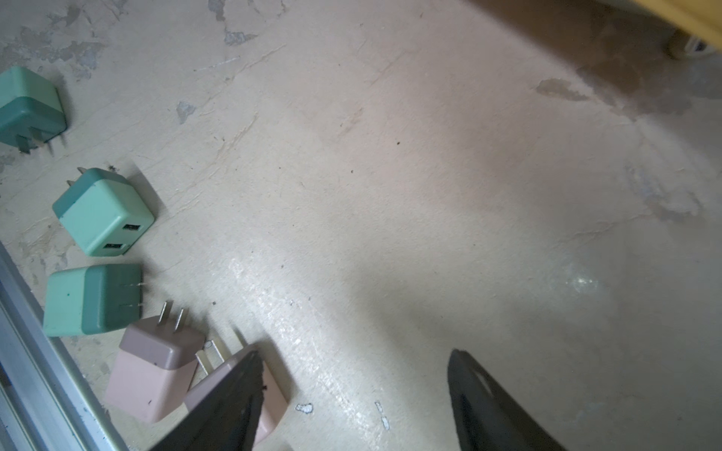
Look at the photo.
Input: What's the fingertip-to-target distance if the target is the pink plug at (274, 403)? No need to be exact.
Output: Around 4 inches
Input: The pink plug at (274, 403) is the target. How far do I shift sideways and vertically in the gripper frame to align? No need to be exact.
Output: Left 2 inches; down 3 inches
